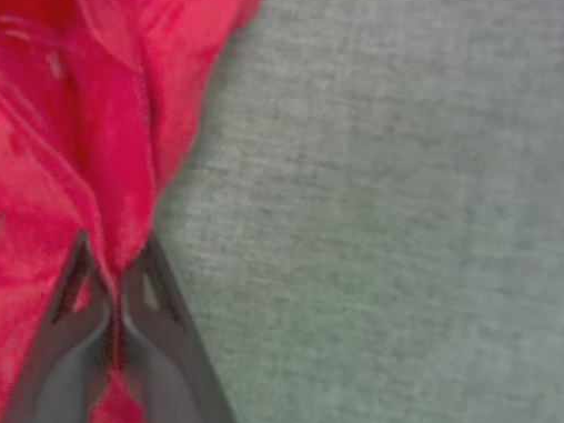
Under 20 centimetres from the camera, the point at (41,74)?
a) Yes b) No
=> a
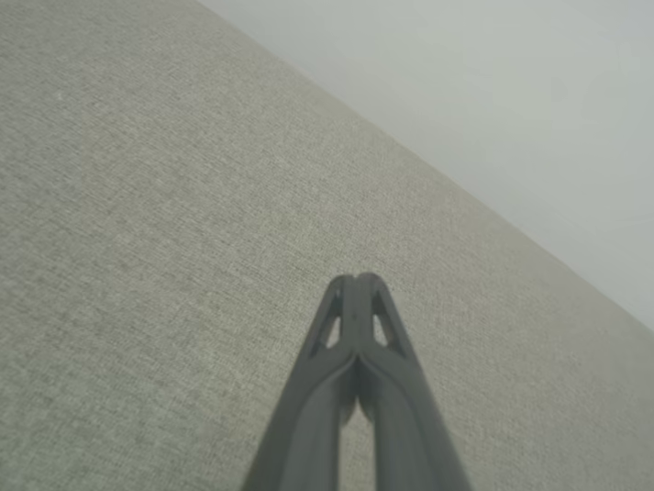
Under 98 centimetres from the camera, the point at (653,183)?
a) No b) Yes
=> b
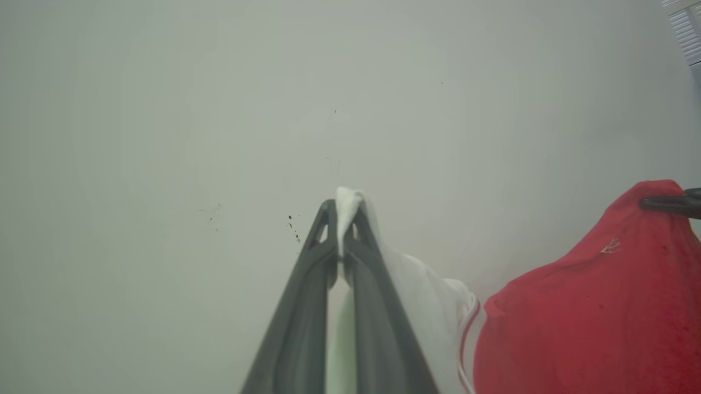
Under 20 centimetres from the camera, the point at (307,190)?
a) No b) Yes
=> a
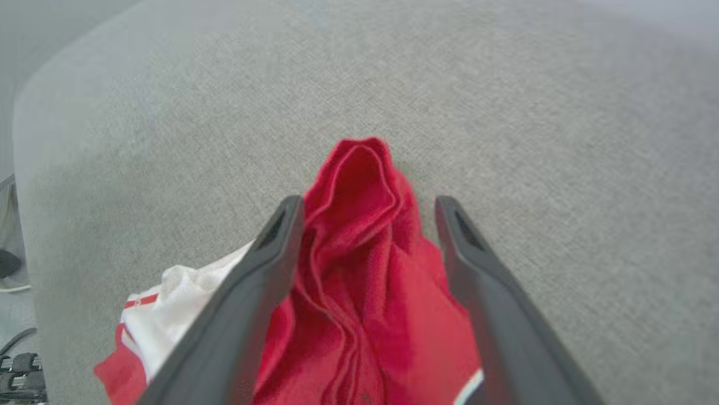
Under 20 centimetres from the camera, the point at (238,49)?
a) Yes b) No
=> b
